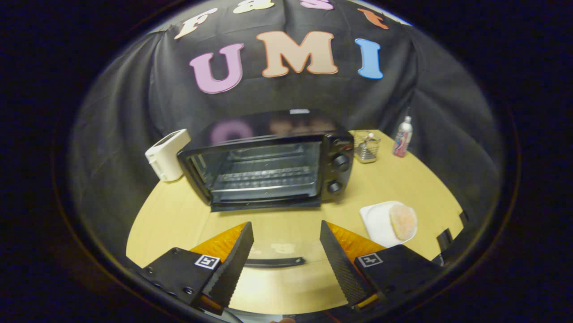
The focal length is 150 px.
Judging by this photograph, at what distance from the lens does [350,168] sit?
277mm

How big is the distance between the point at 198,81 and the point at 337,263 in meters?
0.889

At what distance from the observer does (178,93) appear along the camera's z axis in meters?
0.529

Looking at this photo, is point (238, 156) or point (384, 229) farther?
point (238, 156)

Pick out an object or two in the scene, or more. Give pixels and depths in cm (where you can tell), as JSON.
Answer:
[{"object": "white plate", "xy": [378, 222], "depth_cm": 27.4}, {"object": "toaster oven", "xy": [268, 163]}, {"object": "wire holder", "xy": [367, 147]}, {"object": "white toaster", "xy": [166, 154], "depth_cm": 38.8}, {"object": "food", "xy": [403, 221], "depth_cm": 25.0}, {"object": "table", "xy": [179, 220], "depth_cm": 30.5}]

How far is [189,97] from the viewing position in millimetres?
562

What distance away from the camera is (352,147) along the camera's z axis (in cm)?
24.4

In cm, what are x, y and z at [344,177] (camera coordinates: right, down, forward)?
(11.5, 2.4, 29.3)

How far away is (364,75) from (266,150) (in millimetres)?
656

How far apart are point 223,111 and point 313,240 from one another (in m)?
0.738

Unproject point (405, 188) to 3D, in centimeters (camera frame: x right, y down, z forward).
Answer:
(35.9, 7.6, 34.9)

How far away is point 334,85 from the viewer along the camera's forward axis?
0.577 metres

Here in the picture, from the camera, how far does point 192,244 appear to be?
0.247 m

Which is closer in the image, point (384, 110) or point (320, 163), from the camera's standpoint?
point (320, 163)

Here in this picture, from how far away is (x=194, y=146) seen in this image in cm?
23.4

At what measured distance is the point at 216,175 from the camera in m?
0.344

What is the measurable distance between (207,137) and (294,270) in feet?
1.157

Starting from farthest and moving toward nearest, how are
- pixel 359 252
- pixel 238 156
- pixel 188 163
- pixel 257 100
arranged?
pixel 257 100 > pixel 238 156 > pixel 188 163 > pixel 359 252
